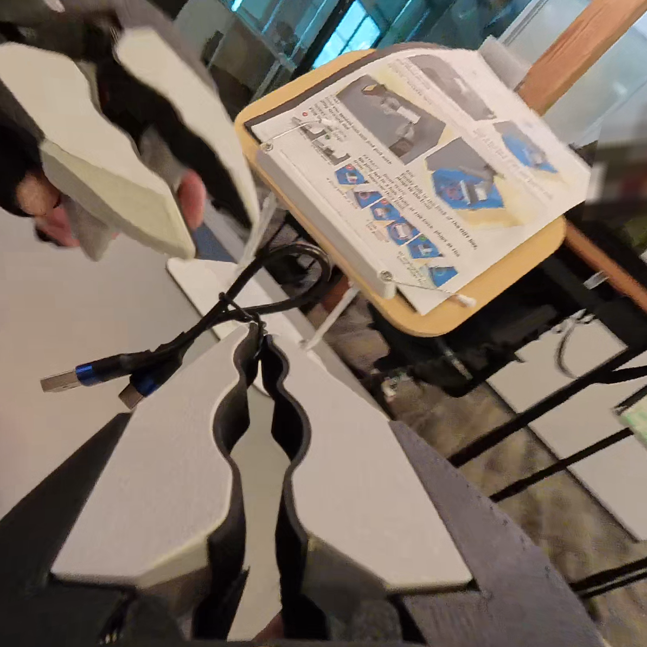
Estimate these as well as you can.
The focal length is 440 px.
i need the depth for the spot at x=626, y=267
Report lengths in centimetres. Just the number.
151
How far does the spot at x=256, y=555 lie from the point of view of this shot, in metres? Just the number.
0.32
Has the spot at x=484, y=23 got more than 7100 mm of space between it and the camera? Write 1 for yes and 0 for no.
0
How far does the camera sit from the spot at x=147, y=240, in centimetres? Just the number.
14
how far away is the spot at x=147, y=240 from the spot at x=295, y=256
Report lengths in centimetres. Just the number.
289
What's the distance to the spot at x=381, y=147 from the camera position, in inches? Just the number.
21
